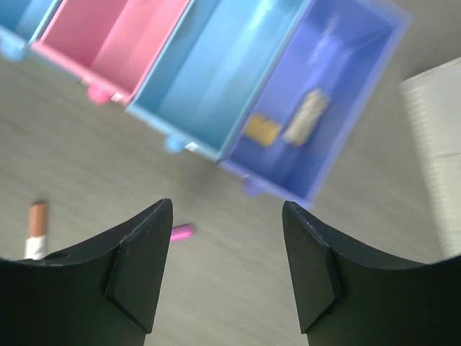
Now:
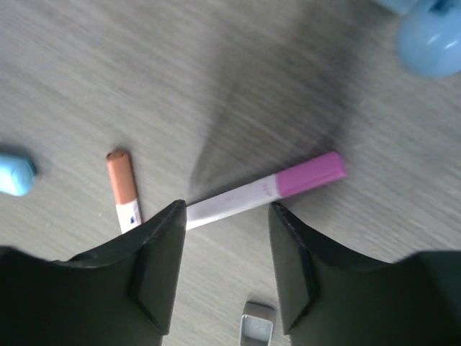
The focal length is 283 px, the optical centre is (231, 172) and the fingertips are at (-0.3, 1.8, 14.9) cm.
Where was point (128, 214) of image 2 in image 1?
[37, 245]
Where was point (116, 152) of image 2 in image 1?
[40, 202]
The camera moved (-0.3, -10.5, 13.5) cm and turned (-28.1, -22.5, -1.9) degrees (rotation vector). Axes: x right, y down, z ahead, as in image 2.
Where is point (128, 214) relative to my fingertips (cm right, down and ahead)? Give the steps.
Same point in image 1: (37, 245)
Lens distortion: small
Without the rotation = (37, 245) rotated by (28.1, 22.5, 1.9) degrees = (173, 97)
Parallax in y = 97 - 214 = -117 px
Pixels from centre = 97 - 172 = -75 px
Depth = (focal length * move down - pixels from centre * move ahead) / parallax = (283 * (-10.5) - (-75) * 13.5) / (-117) = (-2971.5 - (-1012.5)) / (-117) = -1959 / (-117) = 16.7 cm
Right of the camera = (x - centre x) * depth / focal length = (128 - 231) * 16.7 / 283 = -6.1 cm
Down from the camera = (y - centre y) * depth / focal length = (214 - 172) * 16.7 / 283 = 2.5 cm
Offset = (right, down, depth) - fingertips = (-6.1, 2.5, 16.7) - (-0.3, 1.8, 14.9) = (-5.8, 0.7, 1.8) cm
Between the fingers? no
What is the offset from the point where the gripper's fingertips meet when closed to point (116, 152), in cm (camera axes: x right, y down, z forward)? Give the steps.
Same point in image 1: (40, 202)
Lens distortion: small
Without the rotation = (40, 202) rotated by (28.1, 22.5, 1.9) degrees = (169, 58)
Parallax in y = 58 - 152 = -94 px
Pixels from centre = 58 - 172 = -114 px
Depth = (focal length * move down - pixels from centre * move ahead) / parallax = (283 * (-10.5) - (-114) * 13.5) / (-94) = (-2971.5 - (-1539)) / (-94) = -1432.5 / (-94) = 15.2 cm
Right of the camera = (x - centre x) * depth / focal length = (116 - 231) * 15.2 / 283 = -6.2 cm
Down from the camera = (y - centre y) * depth / focal length = (152 - 172) * 15.2 / 283 = -1.1 cm
Offset = (right, down, depth) - fingertips = (-6.2, -1.1, 15.2) - (-0.3, 1.8, 14.9) = (-5.9, -2.9, 0.3) cm
Between the fingers? no
